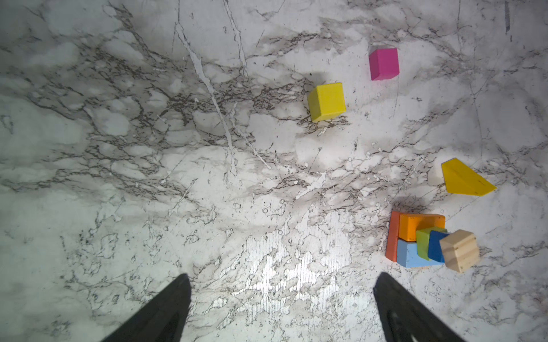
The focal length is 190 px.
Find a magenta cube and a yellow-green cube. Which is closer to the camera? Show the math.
Magenta cube: at (383, 63), depth ~ 23.4 cm
Yellow-green cube: at (326, 97), depth ~ 20.5 cm
Comparison: 20.5 < 23.4
Answer: yellow-green cube
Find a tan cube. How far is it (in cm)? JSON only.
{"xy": [459, 244], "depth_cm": 19.2}
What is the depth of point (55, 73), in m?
0.178
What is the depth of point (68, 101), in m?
0.180
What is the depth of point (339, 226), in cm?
24.5
